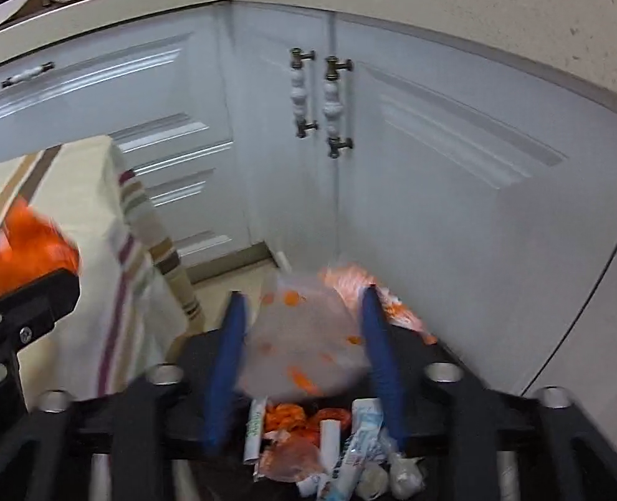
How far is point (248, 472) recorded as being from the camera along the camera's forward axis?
0.340 m

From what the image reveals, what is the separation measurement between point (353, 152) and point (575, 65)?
11.98 inches

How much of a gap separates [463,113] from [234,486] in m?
0.378

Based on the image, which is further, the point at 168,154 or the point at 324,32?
the point at 168,154

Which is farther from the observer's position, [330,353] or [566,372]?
[566,372]

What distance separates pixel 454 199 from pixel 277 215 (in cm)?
55.0

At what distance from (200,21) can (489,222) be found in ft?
2.118

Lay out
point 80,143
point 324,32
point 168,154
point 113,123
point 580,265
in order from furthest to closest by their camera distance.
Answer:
1. point 168,154
2. point 113,123
3. point 80,143
4. point 324,32
5. point 580,265

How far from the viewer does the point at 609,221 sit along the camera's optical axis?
173 mm

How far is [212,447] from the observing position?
6.6 cm

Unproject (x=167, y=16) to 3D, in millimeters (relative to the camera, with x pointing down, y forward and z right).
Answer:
(-432, 584, -267)

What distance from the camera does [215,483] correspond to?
284 mm

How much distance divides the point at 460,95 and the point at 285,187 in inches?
18.70

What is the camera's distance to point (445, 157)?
29.3 cm

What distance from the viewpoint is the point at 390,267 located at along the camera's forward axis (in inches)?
17.43

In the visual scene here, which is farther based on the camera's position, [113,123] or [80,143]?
[113,123]

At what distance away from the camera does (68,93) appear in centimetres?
58.1

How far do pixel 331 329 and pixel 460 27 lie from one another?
0.614 ft

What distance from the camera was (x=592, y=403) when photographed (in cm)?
21.4

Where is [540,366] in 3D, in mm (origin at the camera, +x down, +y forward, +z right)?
(101, 263, 189)

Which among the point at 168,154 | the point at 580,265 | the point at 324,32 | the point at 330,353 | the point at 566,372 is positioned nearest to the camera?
the point at 330,353

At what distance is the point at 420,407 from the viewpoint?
7.4 centimetres

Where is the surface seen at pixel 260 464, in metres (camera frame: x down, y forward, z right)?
(0.219, 0.344, -0.047)
